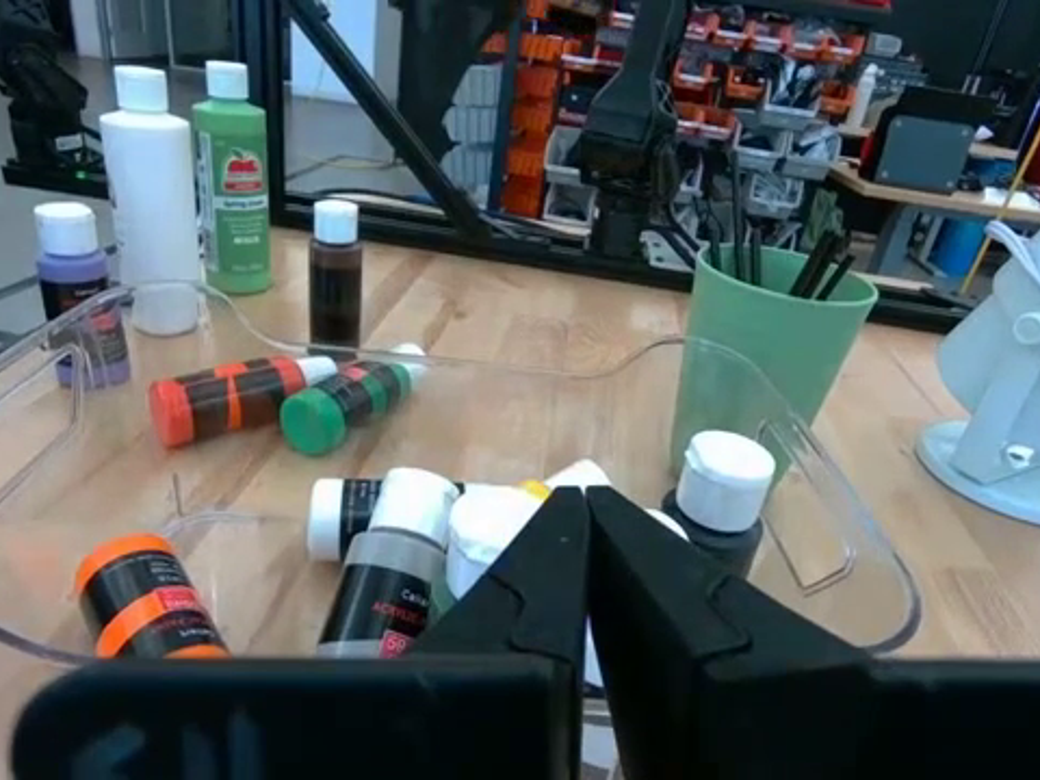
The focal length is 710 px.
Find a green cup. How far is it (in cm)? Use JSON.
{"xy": [791, 332], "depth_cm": 31.4}
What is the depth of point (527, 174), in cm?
238.3
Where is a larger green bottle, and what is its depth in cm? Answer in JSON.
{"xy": [228, 120], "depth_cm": 47.9}
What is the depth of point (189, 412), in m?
0.348
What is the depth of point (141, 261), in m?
0.439
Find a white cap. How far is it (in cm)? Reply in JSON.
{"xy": [729, 464], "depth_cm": 21.0}
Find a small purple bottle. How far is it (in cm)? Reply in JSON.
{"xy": [72, 267], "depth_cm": 36.6}
